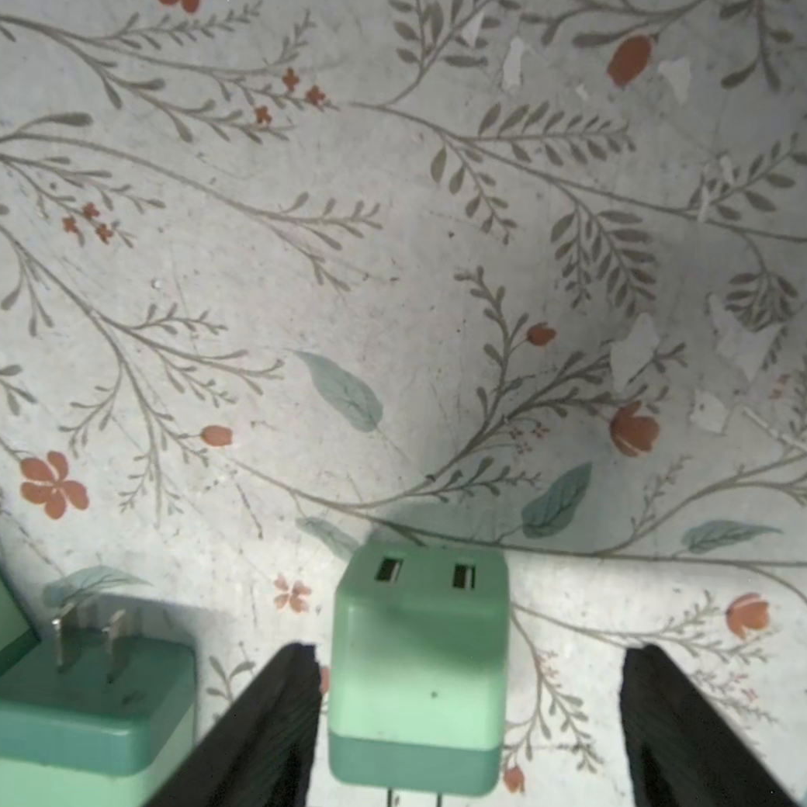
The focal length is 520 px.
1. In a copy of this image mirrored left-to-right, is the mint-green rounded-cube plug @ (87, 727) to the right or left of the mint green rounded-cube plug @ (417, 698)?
Right
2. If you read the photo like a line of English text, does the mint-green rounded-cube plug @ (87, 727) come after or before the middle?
Before
